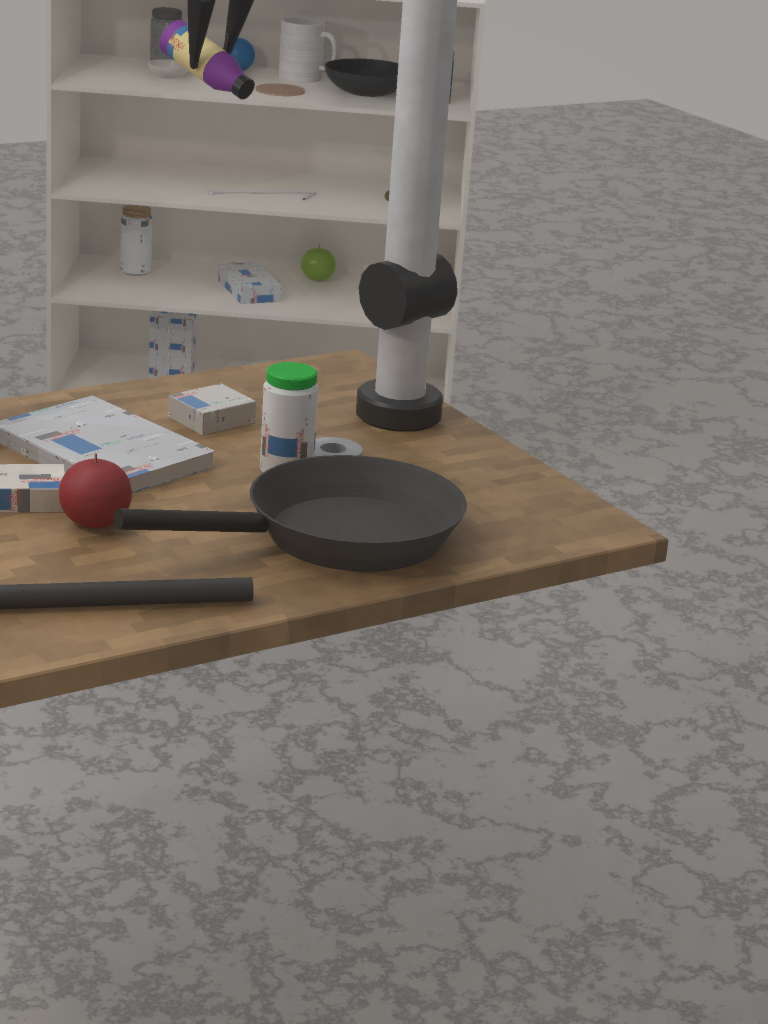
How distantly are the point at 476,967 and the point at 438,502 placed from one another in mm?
842

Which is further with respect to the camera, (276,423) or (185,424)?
(185,424)

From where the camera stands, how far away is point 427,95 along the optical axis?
7.664 feet

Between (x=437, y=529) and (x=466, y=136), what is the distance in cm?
199.0

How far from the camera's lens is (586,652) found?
3661 mm

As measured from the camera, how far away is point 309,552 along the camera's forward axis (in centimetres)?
210.3

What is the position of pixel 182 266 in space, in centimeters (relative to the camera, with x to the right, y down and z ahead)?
(-42.9, -52.3, 421.2)

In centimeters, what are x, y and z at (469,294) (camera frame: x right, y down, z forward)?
(24.3, -61.8, 562.0)

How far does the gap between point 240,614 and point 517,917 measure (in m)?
1.067

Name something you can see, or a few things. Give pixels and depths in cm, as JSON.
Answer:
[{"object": "pan", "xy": [334, 512], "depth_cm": 223.5}, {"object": "box", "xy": [211, 409], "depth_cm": 243.0}]

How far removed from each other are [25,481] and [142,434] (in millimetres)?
212

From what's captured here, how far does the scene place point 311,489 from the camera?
226.5cm

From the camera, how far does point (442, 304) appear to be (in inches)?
96.86

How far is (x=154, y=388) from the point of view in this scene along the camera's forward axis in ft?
8.422

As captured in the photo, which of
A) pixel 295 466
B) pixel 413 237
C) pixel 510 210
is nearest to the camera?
pixel 295 466

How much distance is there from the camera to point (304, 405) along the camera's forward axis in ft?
7.467

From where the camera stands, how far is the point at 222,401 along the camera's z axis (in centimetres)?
245.8

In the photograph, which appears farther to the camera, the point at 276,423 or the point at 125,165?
the point at 125,165
